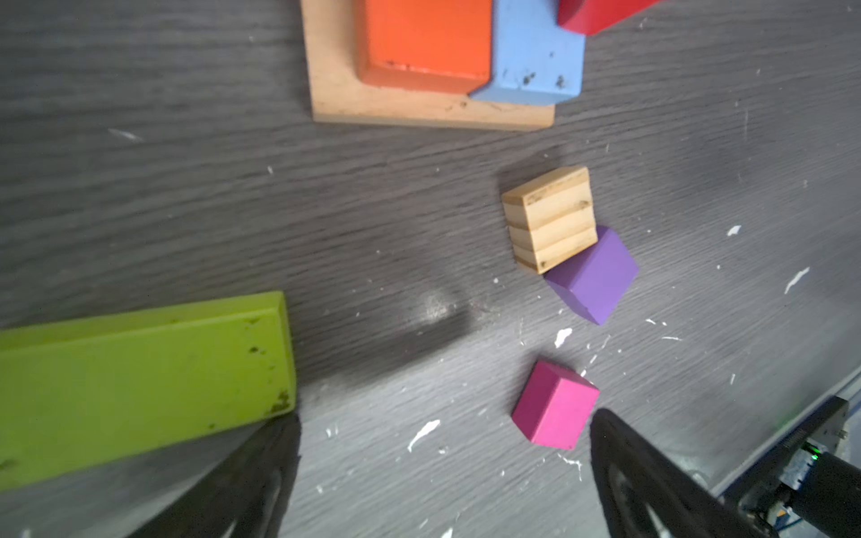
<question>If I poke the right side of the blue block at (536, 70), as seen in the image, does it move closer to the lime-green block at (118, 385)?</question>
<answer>yes</answer>
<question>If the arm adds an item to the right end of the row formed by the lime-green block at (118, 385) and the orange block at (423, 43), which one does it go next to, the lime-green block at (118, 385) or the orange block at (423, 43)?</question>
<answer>the orange block</answer>
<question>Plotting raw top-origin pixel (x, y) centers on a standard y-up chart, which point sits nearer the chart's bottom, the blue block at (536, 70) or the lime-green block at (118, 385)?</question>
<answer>the blue block</answer>
